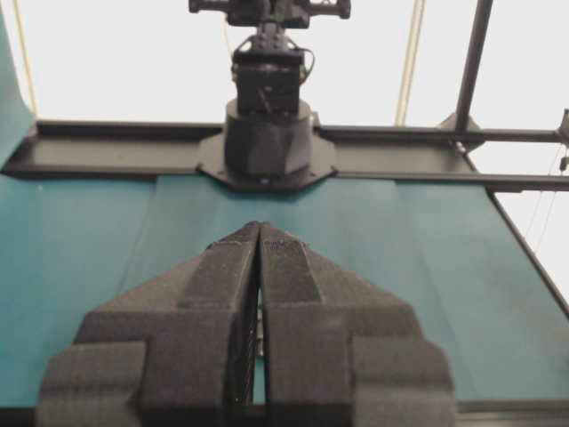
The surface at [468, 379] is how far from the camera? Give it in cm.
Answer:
44.4 cm
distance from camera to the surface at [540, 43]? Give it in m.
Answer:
1.133 m
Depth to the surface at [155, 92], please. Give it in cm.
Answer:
114.3 cm
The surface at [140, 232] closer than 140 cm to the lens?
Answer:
Yes
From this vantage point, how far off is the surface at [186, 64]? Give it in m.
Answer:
1.114 m
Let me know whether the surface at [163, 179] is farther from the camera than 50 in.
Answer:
No
